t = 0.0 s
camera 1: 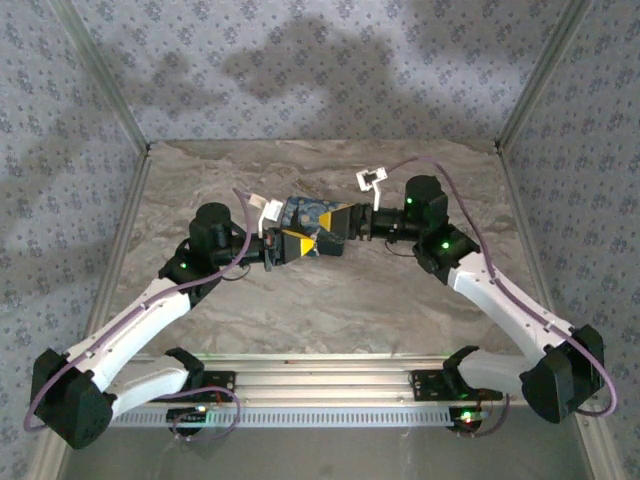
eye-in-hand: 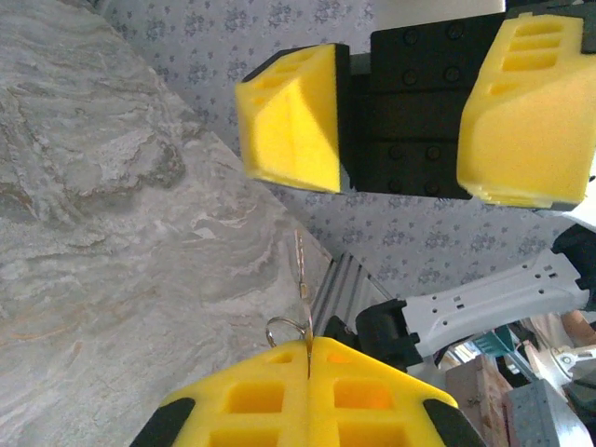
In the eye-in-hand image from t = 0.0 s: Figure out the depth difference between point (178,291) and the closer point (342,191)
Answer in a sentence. The difference in camera distance, point (178,291) minus point (342,191), is 10.6 in.
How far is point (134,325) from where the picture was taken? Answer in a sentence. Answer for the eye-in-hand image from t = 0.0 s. From where the picture was taken, point (134,325) is about 14.5 in away.
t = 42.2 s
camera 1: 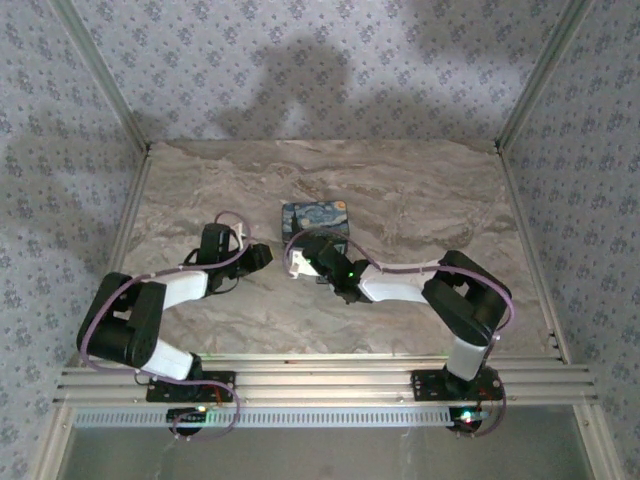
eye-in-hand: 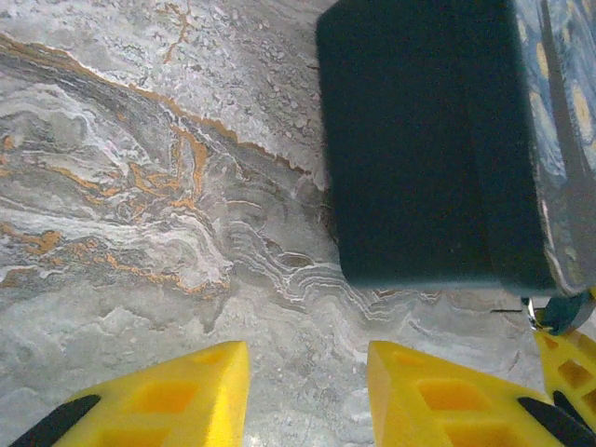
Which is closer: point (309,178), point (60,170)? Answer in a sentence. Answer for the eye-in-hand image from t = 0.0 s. Between point (309,178) and point (60,170), the lens is nearest to point (309,178).
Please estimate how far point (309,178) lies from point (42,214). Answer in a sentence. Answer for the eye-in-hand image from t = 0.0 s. The distance separating point (309,178) and point (42,214) is roughly 14.1 in.
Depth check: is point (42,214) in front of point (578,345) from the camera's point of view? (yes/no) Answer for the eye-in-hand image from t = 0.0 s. Yes.
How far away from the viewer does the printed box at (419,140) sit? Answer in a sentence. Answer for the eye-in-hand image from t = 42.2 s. The printed box at (419,140) lies at roughly 4.7 in from the camera.
